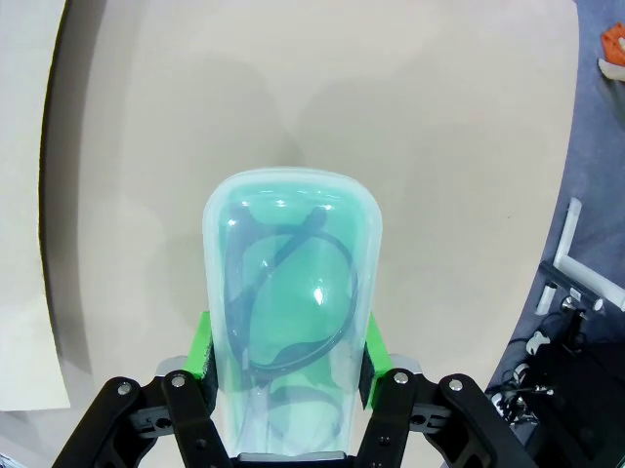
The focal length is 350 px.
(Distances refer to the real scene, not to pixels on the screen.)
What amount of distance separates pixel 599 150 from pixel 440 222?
140.5cm

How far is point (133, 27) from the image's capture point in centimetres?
16.6

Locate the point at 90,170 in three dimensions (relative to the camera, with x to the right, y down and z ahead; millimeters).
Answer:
(-141, -45, 189)

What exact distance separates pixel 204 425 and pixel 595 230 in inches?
63.98

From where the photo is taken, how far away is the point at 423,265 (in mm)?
218

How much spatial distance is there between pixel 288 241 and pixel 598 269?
168.8 cm

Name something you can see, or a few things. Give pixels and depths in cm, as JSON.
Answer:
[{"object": "translucent green case", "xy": [291, 323], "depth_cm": 11.6}]

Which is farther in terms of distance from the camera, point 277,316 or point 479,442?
point 277,316

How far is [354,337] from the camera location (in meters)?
0.119

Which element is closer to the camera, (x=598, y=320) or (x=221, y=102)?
(x=221, y=102)

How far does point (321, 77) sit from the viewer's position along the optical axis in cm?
18.2

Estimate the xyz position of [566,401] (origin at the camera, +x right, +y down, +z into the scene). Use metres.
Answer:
(0.993, 0.629, 1.020)

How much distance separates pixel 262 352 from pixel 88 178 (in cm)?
16.5

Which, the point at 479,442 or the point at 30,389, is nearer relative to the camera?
the point at 479,442

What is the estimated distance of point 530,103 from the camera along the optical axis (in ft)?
0.620

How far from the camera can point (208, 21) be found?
169 millimetres

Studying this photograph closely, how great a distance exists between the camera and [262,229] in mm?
110

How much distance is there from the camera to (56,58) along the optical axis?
165 millimetres
